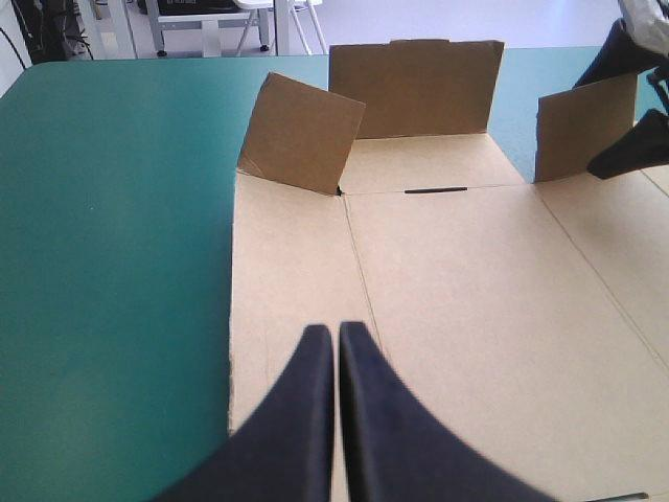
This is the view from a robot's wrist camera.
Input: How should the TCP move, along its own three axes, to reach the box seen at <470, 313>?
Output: right: 10.0 centimeters, down: 11.7 centimeters, forward: 22.0 centimeters
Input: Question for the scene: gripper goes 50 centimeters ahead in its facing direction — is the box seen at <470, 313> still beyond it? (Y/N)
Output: N
